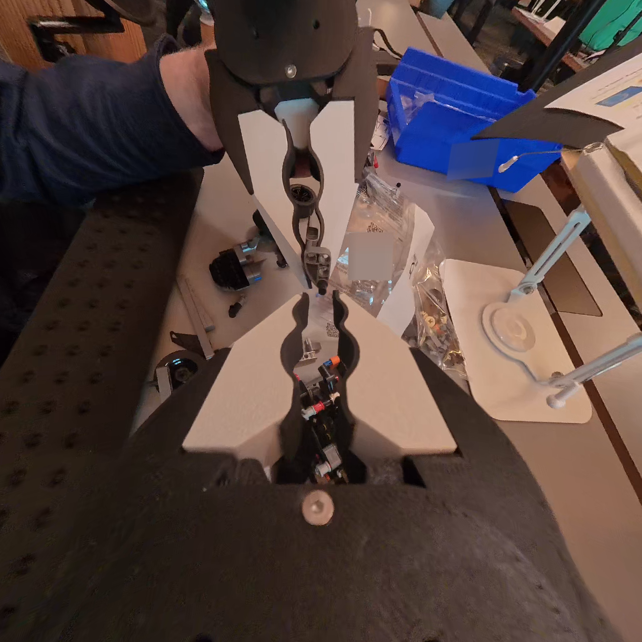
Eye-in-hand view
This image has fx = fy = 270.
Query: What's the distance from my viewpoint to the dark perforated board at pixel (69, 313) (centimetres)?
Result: about 22.5 cm
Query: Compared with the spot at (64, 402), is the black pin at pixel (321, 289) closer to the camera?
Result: yes
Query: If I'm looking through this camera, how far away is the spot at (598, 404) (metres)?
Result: about 0.339 m
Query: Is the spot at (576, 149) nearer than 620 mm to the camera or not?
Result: yes
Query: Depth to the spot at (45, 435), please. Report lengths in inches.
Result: about 7.2 in
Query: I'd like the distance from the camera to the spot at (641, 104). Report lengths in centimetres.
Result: about 26.0 cm
